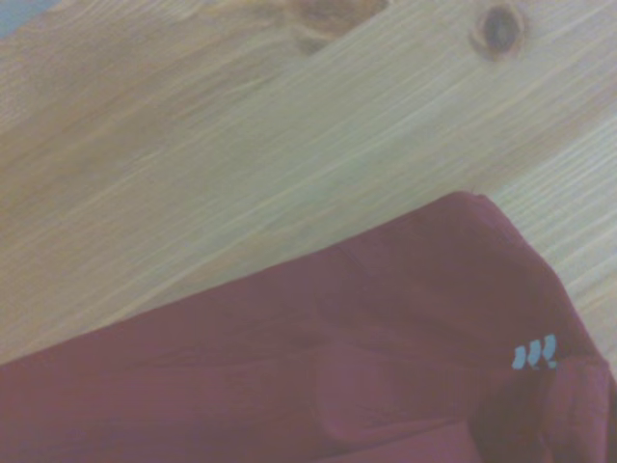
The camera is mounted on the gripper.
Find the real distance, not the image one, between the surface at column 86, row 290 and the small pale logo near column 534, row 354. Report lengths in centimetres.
The estimated distance from the small pale logo near column 534, row 354 to the surface at column 86, row 290 is 15.4 cm.
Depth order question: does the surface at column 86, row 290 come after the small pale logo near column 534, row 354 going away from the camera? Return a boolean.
True
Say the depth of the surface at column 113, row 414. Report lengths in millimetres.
Relative to the camera, the surface at column 113, row 414 sits at a depth of 201 mm.
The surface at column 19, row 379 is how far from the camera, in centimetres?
The camera sees the surface at column 19, row 379 at a depth of 20.9 cm.
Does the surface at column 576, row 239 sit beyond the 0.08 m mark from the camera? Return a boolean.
True
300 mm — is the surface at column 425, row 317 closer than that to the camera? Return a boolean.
True
